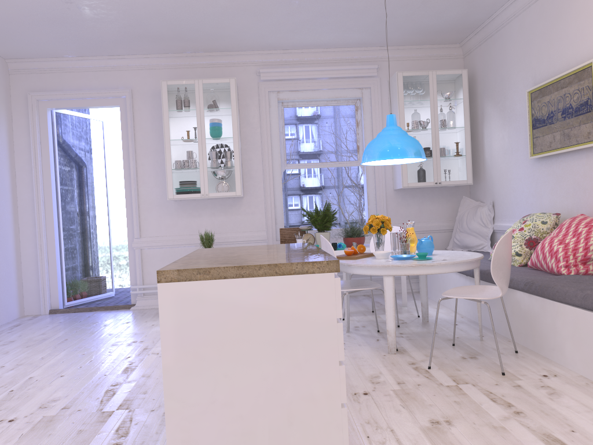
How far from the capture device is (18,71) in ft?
19.3

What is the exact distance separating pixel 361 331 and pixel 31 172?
422 cm

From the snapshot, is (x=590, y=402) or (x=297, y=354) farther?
(x=590, y=402)

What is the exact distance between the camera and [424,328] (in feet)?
14.1

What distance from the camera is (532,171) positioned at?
478 cm

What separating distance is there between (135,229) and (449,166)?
3.68 metres

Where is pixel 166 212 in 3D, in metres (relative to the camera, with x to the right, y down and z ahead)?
(-1.53, -0.11, 6.03)

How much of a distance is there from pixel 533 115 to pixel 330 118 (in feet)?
7.93

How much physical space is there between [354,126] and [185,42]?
7.21 ft

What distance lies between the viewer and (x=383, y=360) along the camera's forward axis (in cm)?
344

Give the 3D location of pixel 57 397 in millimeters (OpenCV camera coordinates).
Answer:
(-1423, 1040, 3060)

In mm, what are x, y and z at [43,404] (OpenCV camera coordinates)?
(-1449, 1044, 2944)

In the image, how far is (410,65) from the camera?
243 inches

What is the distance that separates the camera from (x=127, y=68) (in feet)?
19.6

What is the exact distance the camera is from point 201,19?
496 cm

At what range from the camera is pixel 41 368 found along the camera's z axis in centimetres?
369

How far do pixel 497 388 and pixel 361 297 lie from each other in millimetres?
3159

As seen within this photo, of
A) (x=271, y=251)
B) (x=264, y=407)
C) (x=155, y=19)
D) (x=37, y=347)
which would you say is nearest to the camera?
(x=264, y=407)

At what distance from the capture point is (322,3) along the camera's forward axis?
15.5 feet

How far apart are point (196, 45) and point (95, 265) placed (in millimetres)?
3118

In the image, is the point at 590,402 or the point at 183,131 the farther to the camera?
the point at 183,131

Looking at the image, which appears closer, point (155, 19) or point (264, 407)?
point (264, 407)

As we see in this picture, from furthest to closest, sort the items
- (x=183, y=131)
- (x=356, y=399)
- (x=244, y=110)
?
(x=244, y=110), (x=183, y=131), (x=356, y=399)
